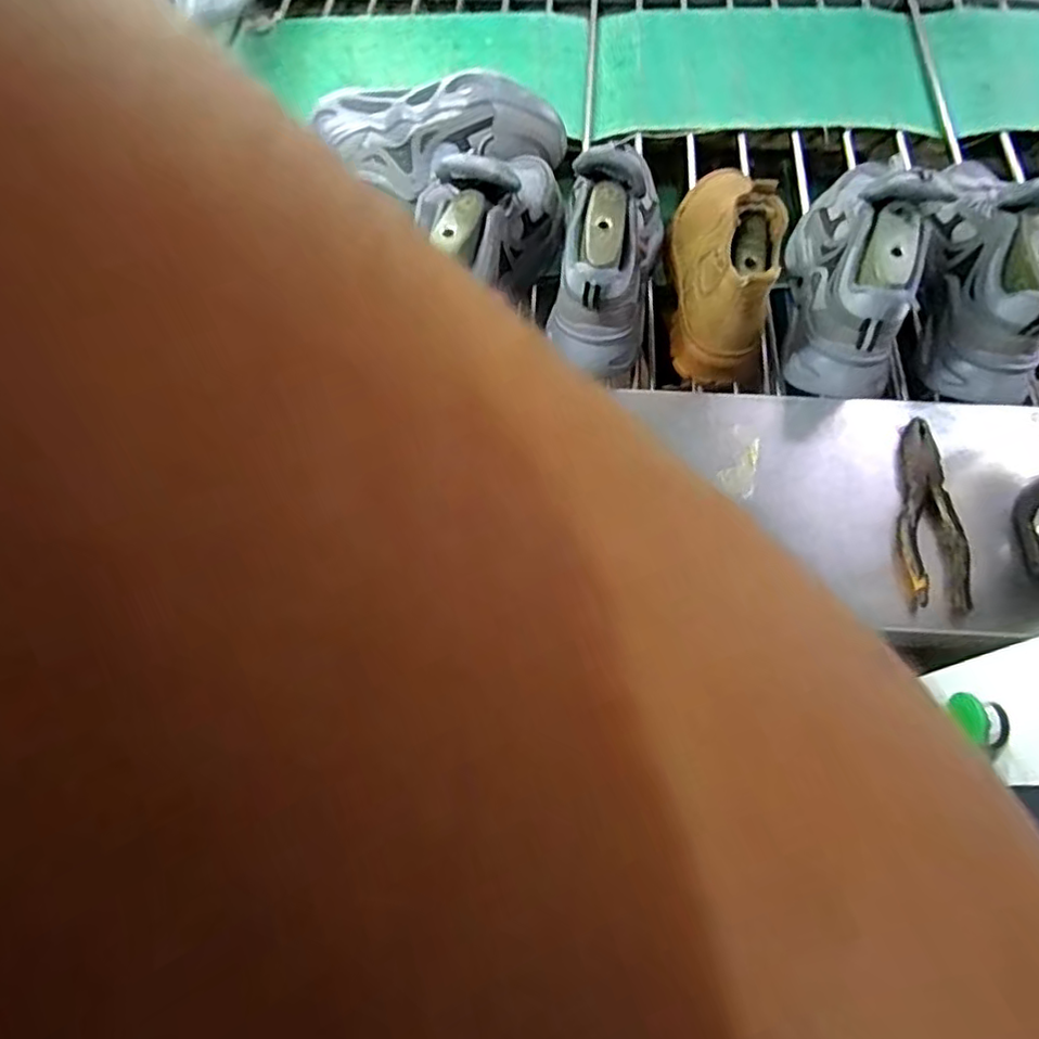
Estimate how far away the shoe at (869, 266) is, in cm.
65.7
